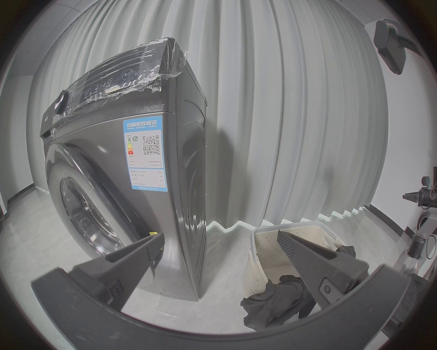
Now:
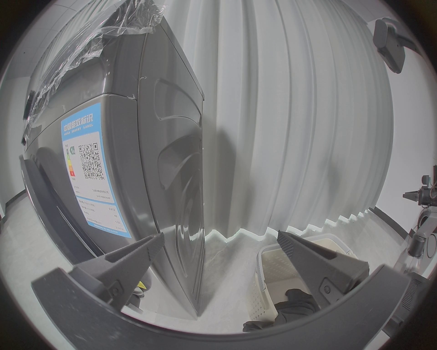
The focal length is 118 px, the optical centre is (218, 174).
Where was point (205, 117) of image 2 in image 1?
[207, 120]
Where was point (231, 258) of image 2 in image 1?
[230, 246]
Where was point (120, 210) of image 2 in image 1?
[166, 172]
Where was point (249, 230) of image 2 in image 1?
[246, 222]
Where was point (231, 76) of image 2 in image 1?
[230, 84]
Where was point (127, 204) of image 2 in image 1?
[170, 169]
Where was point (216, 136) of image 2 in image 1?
[216, 136]
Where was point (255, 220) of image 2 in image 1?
[251, 213]
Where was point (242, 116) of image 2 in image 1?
[239, 119]
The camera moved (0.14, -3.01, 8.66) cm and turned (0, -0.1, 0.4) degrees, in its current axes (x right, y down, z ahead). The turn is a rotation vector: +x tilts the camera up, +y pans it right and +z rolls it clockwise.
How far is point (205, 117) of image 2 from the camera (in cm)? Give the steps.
Same point in image 1: (207, 120)
Lens distortion: small
With the camera's turn undone = (207, 120) rotated by (0, 0.1, -0.4) degrees = (207, 120)
Shift in y = 120 - 117 = 3 px, too small to triangulate
Depth by eye ≈ 52.6 cm
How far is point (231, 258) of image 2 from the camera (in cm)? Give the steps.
Same point in image 1: (230, 246)
Lens distortion: too large to triangulate
Depth by eye ≈ 62.4 cm
